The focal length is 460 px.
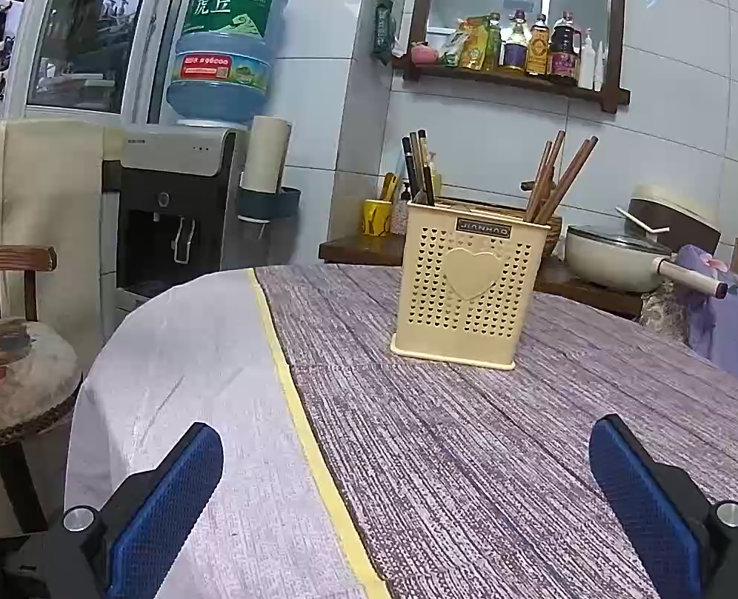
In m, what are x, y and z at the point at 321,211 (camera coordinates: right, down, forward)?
(-0.124, -0.225, 1.149)

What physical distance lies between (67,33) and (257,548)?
1.15 meters

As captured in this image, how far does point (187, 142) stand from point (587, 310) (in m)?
0.88

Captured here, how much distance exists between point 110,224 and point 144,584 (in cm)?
112.9

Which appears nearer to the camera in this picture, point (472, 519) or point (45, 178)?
point (472, 519)

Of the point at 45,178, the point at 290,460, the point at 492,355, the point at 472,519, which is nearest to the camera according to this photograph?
the point at 472,519

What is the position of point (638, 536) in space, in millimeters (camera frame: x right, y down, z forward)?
(56, 51, 74)

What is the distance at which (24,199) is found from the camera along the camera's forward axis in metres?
0.73

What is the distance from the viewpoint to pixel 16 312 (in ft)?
2.19

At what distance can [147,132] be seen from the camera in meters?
0.91

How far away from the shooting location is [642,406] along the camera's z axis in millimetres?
385

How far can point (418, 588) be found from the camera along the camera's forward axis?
0.586 feet

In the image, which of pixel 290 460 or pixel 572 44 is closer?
pixel 290 460

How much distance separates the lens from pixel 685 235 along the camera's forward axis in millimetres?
1019

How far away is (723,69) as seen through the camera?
105.3 cm

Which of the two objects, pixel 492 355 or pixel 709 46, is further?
pixel 709 46

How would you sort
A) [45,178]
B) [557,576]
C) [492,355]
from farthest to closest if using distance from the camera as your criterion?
[45,178], [492,355], [557,576]

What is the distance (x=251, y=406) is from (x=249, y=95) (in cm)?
88.6

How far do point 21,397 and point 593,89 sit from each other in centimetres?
153.1

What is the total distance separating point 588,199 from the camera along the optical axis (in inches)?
51.59

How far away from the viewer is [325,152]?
1110mm

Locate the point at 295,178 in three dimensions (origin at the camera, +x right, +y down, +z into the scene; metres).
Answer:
(-0.195, -0.314, 1.146)

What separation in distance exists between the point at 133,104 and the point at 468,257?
103.0 centimetres
